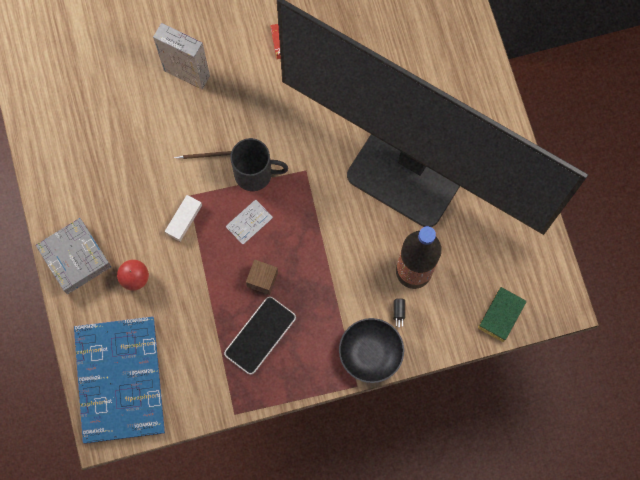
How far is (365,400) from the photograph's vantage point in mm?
3197

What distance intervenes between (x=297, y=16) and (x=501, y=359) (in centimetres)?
145.1

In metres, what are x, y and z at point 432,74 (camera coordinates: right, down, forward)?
(0.244, -0.359, 2.571)

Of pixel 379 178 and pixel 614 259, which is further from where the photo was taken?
pixel 614 259

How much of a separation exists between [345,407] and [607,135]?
1.079 meters

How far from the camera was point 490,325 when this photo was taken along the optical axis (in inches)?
94.54

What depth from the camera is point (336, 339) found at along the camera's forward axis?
2.425 metres

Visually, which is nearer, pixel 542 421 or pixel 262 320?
pixel 262 320

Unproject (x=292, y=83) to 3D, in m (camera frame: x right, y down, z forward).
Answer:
(-0.056, -0.318, 2.411)

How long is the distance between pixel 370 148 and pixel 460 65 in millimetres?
277

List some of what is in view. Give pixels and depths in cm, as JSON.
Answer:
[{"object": "cube", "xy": [262, 277], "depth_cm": 240.5}, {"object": "block", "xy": [183, 218], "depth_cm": 246.4}]

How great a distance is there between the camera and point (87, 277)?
7.957ft

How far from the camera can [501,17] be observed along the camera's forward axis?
3369 mm

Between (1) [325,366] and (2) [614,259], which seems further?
(2) [614,259]

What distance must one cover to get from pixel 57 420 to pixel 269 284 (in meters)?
1.059

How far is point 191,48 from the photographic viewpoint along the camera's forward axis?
2.390 meters

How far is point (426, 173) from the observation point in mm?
2505

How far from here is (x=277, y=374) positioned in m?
2.407
